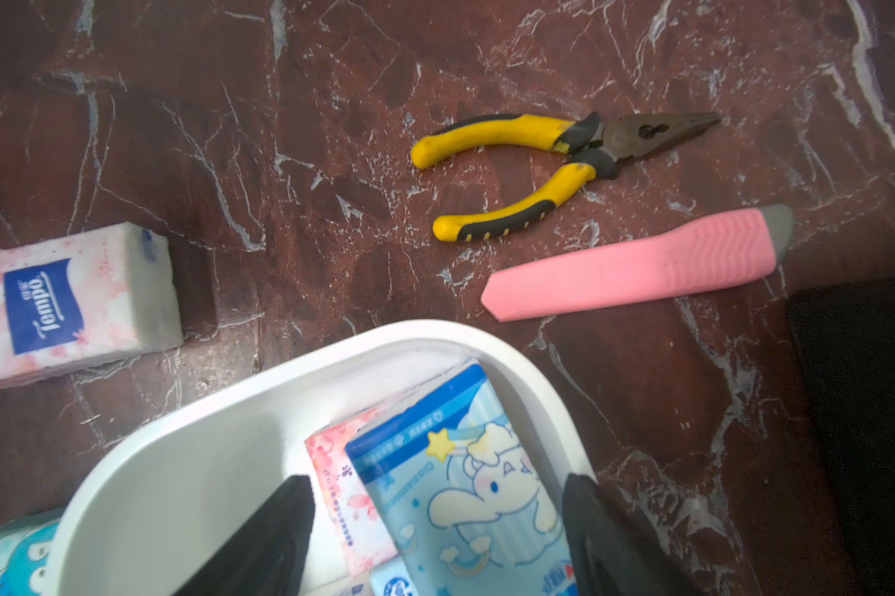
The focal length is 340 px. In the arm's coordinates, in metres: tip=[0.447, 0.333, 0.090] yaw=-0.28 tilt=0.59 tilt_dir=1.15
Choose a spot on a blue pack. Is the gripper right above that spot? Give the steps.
Blue pack: pixel (464, 487)
Where the gripper would land: (435, 474)
Error right in the image ≈ 0.010 m
Error up in the image ≈ -0.005 m
Image right, in the arm's axes = (cos(yaw), sin(yaw)) = (cos(-0.28), sin(-0.28)) = (0.961, -0.276)
Image up, in the arm's axes = (-sin(yaw), cos(yaw)) = (0.276, 0.961)
Move = error right × image right + error up × image up = 0.010 × (0.961, -0.276) + (-0.005) × (0.276, 0.961) = (0.008, -0.008) m
New position = tip + move = (0.447, 0.333) + (0.008, -0.008) = (0.455, 0.325) m
Distance to move = √(0.008² + (-0.008)²) = 0.011 m
Lined up (within 0.02 m)? 0.011 < 0.02, so yes
